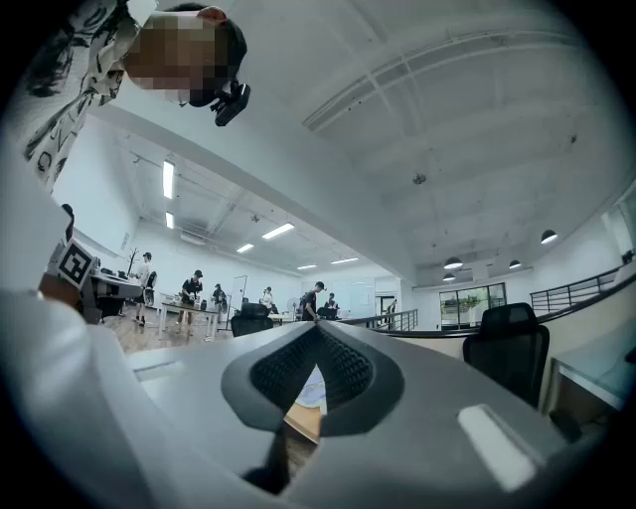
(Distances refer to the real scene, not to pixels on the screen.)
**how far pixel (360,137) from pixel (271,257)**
565.8 centimeters

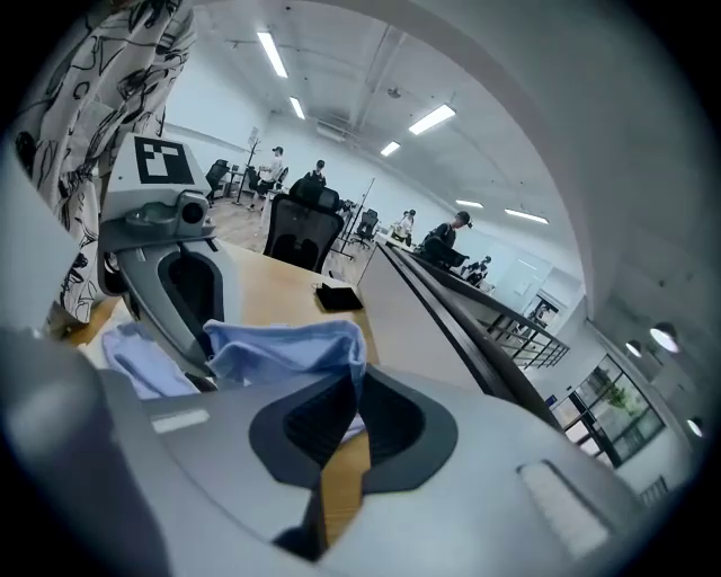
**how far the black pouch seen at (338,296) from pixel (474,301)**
104.4 centimeters

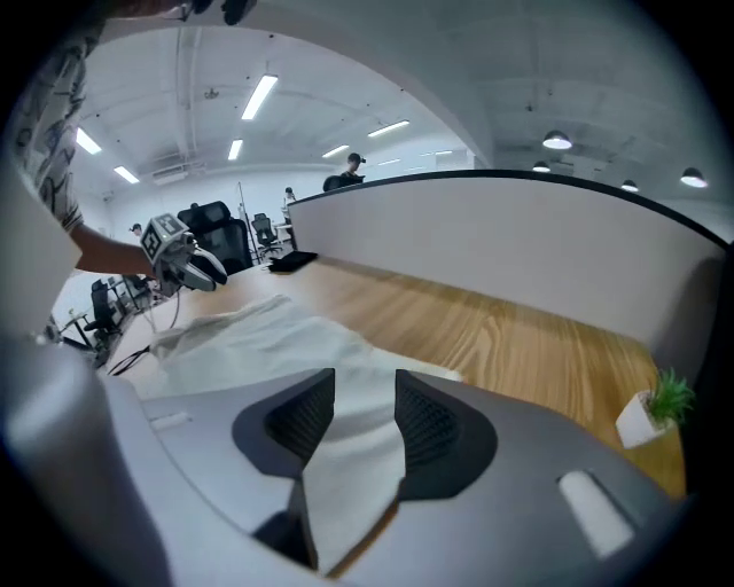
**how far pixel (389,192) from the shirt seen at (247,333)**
43.5 centimeters

